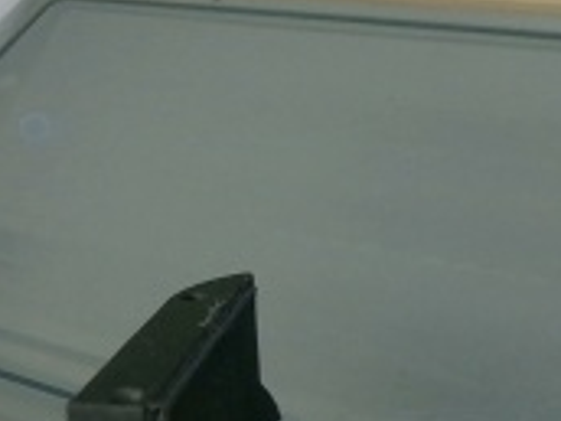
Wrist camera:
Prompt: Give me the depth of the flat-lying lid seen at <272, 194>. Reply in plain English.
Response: I'd estimate 15.5 centimetres.

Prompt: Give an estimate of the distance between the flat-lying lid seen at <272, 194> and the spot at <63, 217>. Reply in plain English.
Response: Estimated: 4.7 centimetres.

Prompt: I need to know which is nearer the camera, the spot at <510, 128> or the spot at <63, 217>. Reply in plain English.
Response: The spot at <510, 128> sits closer.

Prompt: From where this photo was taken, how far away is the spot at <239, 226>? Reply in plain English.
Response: It's 14.6 centimetres away.

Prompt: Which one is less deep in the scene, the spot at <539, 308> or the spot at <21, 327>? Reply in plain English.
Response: The nearer one is the spot at <539, 308>.

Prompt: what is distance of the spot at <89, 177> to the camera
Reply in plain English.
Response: Somewhere near 17.5 centimetres.

